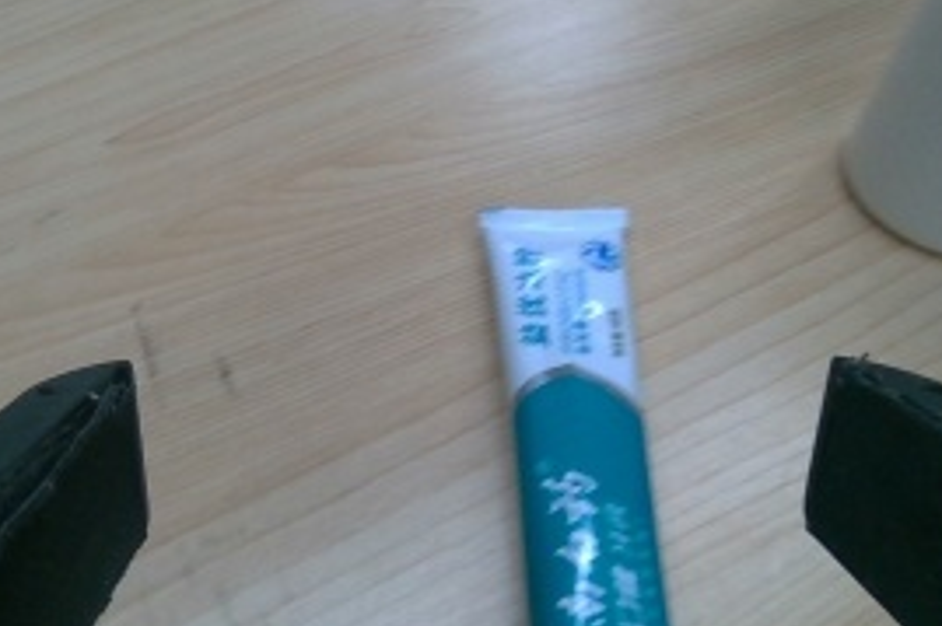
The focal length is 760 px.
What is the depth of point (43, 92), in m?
0.31
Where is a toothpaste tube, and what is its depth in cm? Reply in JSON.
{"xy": [597, 592], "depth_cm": 16.7}
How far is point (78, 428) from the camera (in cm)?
7.9
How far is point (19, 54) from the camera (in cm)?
32.4
